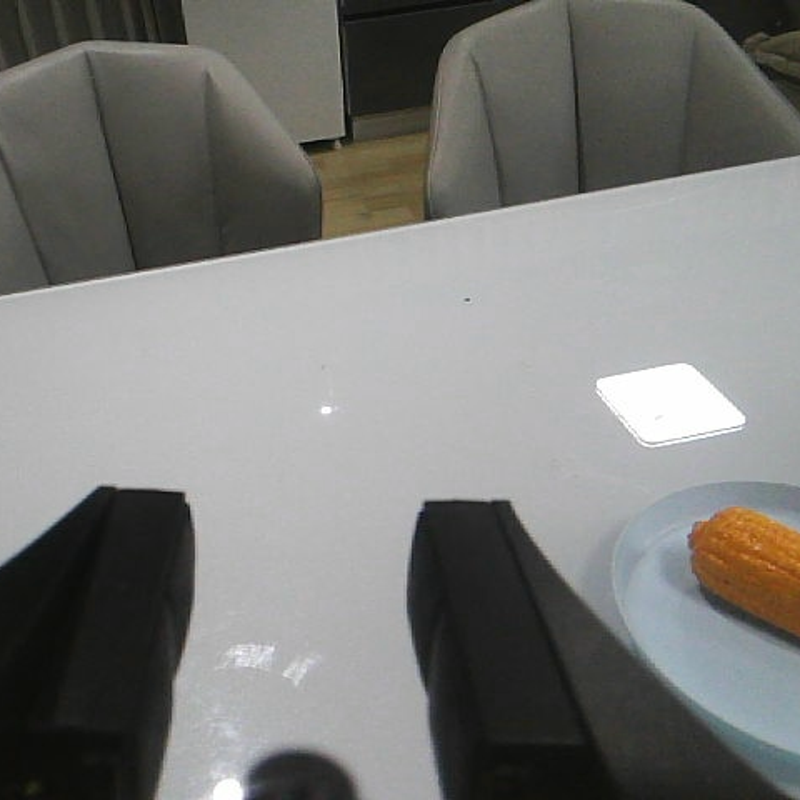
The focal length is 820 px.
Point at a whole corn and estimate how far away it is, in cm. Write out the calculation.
Location: (762, 565)
Opposite edges: (755, 614), (795, 530)
Apparent span = sqrt((795 - 755)^2 + (614 - 530)^2) = 93 px
Actual span ≈ 4.9 cm
Distance from the camera = focal length * actual span / apparent span = 820 * 4.9 / 93 = 43.2 cm
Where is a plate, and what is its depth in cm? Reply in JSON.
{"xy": [744, 674], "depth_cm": 41.1}
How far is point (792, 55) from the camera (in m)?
1.613
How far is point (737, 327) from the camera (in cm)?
66.7
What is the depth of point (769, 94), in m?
0.994
